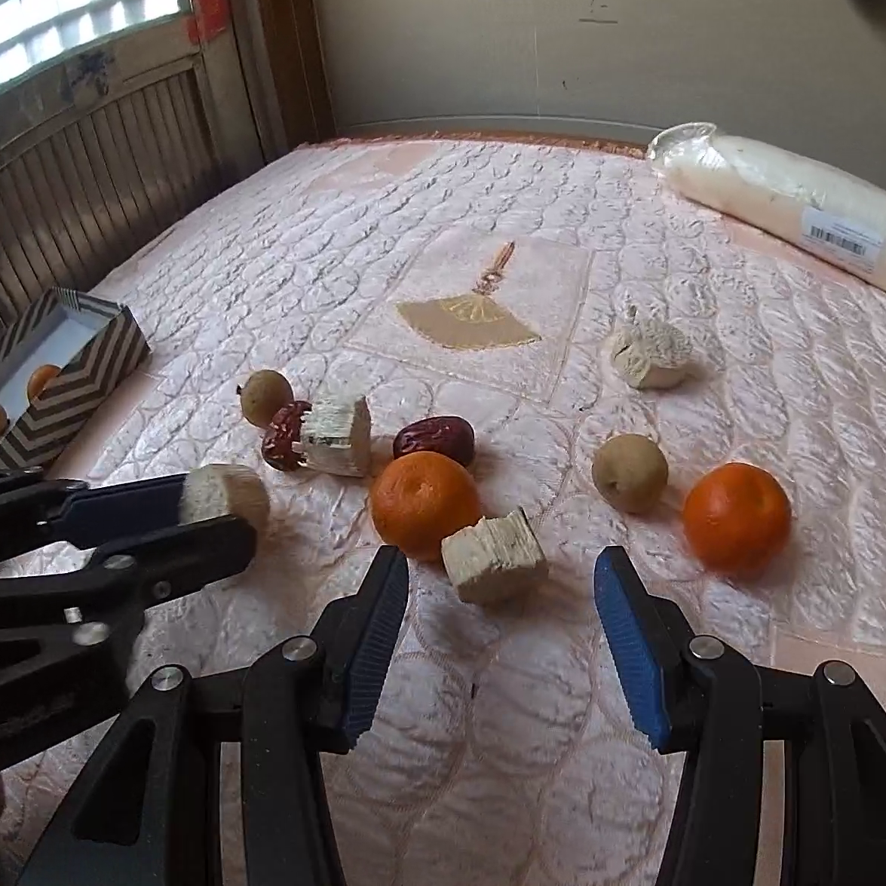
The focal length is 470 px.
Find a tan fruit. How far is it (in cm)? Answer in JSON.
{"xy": [630, 472], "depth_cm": 13.5}
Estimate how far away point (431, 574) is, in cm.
13.7
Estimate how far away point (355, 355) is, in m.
0.207
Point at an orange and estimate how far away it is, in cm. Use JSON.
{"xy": [424, 496], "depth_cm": 12.7}
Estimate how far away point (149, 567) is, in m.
0.091
